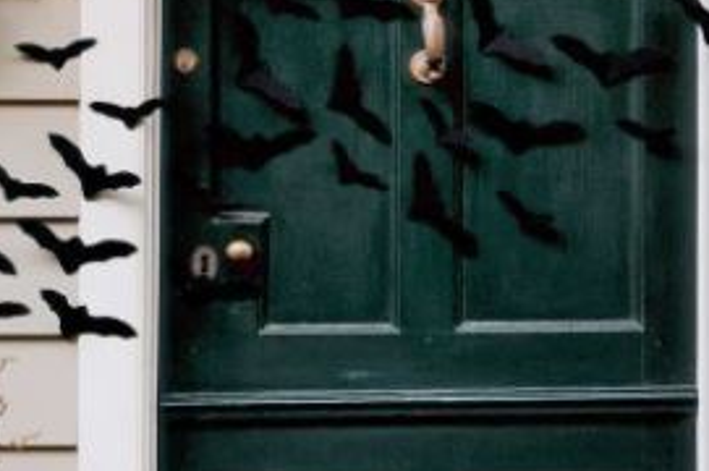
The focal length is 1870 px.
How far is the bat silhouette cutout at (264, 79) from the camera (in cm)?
356.1
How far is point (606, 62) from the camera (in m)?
3.56
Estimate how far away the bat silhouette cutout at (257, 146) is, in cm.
356.2
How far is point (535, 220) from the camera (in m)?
3.57
